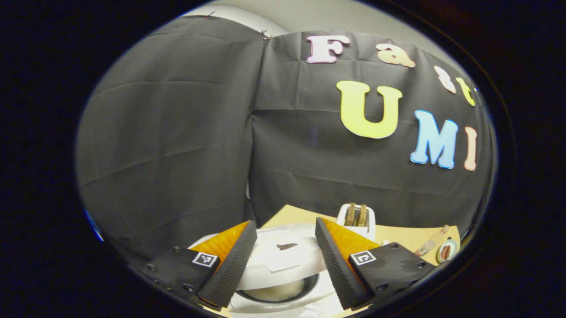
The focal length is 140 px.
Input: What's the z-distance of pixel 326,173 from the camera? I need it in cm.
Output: approximately 60.9 centimeters
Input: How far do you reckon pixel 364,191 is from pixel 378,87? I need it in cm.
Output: approximately 52.0 centimeters
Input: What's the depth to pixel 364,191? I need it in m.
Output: approximately 0.532 meters
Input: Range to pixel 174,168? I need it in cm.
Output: approximately 46.7 centimeters
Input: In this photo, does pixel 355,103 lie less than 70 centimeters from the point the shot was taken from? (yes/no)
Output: yes
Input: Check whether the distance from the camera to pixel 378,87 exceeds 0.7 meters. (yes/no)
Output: no
